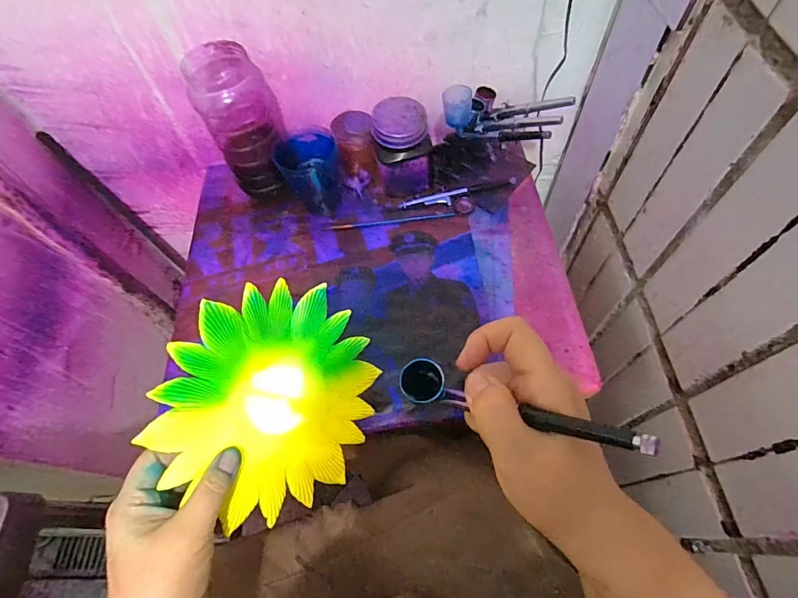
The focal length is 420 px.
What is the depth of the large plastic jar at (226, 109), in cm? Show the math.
Edges: (201, 44), (283, 185)
Physical size across the line of sight ≈ 19.4 cm
Apparent size = √((283 - 201)² + (185 - 44)²) = 163 px
Distance from the camera = focal length × physical size / apparent size = 420 × 19.4 / 163 = 50.0 cm
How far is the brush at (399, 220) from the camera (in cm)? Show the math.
Edges: (328, 229), (456, 215)
Physical size across the line of sight ≈ 15.9 cm
Apparent size = √((456 - 328)² + (229 - 215)²) = 129 px
Distance from the camera = focal length × physical size / apparent size = 420 × 15.9 / 129 = 51.8 cm
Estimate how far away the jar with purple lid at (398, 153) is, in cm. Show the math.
Edges: (393, 96), (411, 196)
Physical size across the line of sight ≈ 12.3 cm
Apparent size = √((411 - 393)² + (196 - 96)²) = 102 px
Distance from the camera = focal length × physical size / apparent size = 420 × 12.3 / 102 = 50.6 cm
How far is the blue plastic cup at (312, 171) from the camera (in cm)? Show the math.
Edges: (314, 128), (315, 214)
Physical size across the line of sight ≈ 10.7 cm
Apparent size = √((315 - 314)² + (214 - 128)²) = 86 px
Distance from the camera = focal length × physical size / apparent size = 420 × 10.7 / 86 = 52.3 cm
